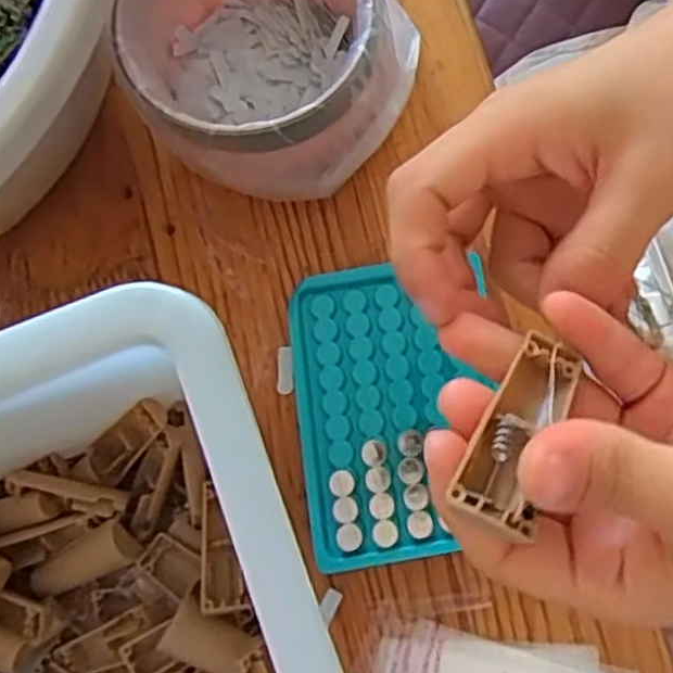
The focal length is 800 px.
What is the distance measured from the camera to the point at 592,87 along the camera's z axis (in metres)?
0.202

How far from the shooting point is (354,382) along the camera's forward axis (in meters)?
0.386

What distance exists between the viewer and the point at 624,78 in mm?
201

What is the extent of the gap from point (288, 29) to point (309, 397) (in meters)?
0.189

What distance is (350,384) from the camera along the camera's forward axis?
0.387 meters

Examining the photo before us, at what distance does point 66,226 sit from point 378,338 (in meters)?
0.170

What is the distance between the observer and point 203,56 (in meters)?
0.417

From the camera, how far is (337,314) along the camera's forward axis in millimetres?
392

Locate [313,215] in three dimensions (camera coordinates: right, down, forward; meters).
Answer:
(-0.010, -0.065, 0.411)

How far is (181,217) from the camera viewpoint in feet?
1.367

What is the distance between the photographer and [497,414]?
0.194 metres

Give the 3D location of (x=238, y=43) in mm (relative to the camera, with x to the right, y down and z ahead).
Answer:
(-51, -157, 414)

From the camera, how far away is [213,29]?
41.5cm

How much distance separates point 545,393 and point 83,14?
0.228 metres

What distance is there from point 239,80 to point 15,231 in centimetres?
13.5

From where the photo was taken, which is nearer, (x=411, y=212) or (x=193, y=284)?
(x=411, y=212)

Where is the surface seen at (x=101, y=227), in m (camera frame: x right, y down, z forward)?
(-0.117, -0.059, 0.419)

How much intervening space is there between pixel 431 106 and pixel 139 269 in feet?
0.565
